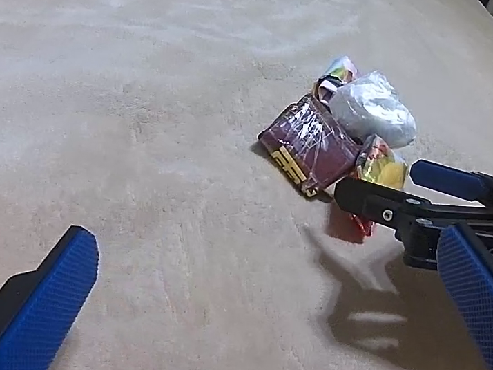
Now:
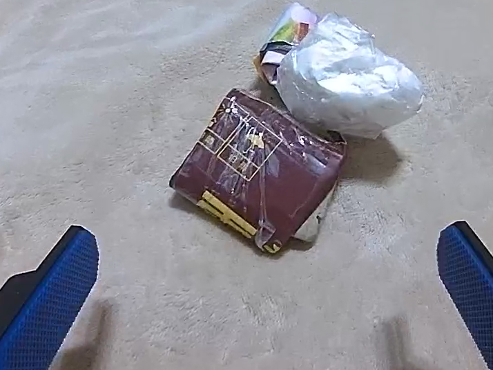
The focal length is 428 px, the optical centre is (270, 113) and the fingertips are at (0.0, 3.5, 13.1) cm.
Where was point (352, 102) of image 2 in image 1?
[379, 123]
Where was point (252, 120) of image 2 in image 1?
[317, 115]
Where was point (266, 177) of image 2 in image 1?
[319, 149]
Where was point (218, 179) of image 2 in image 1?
[292, 141]
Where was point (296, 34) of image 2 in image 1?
[345, 76]
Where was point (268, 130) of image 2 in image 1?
[325, 123]
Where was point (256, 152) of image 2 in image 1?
[317, 133]
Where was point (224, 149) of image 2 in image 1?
[299, 125]
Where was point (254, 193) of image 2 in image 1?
[311, 156]
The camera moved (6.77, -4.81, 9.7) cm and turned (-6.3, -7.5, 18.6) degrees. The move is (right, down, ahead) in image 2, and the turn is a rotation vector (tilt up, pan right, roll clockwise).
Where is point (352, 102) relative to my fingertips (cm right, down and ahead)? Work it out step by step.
Match in image 1: (379, 123)
Lens distortion: small
Without the rotation = (379, 123) rotated by (6.3, 7.5, -18.6) degrees = (431, 29)
Parallax in x = 431 − 352 = 79 px
Pixels from centre = 431 − 270 = 161 px
Depth = (focal length × move right − pixels from centre × move ahead) ÷ parallax = (428 × 6.77 − 161 × 9.7) ÷ 79 = (2897.56 − 1561.7) ÷ 79 = 1335.86 ÷ 79 = 16.9 cm
Right of the camera = (x − centre x) × depth ÷ focal length = (352 − 270) × 16.9 ÷ 428 = 3.2 cm
Down from the camera = (y − centre y) × depth ÷ focal length = (102 − 113) × 16.9 ÷ 428 = -0.4 cm
From the fingertips = (right, down, depth) − fingertips = (3.2, -0.4, 16.9) − (0.0, 3.5, 13.1) = (3.2, -3.9, 3.8) cm
Between the fingers? no
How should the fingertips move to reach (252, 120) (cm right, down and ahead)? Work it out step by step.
Match in image 1: (317, 115)
Lens distortion: small
Without the rotation = (317, 115) rotated by (6.3, 7.5, -18.6) degrees = (365, 43)
Parallax in x = 365 − 252 = 113 px
Pixels from centre = 365 − 270 = 95 px
Depth = (focal length × move right − pixels from centre × move ahead) ÷ parallax = (428 × 6.77 − 95 × 9.7) ÷ 113 = (2897.56 − 921.5) ÷ 113 = 1976.06 ÷ 113 = 17.5 cm
Right of the camera = (x − centre x) × depth ÷ focal length = (252 − 270) × 17.5 ÷ 428 = -0.7 cm
Down from the camera = (y − centre y) × depth ÷ focal length = (120 − 113) × 17.5 ÷ 428 = 0.3 cm
From the fingertips = (right, down, depth) − fingertips = (-0.7, 0.3, 17.5) − (0.0, 3.5, 13.1) = (-0.7, -3.2, 4.4) cm
Between the fingers? no
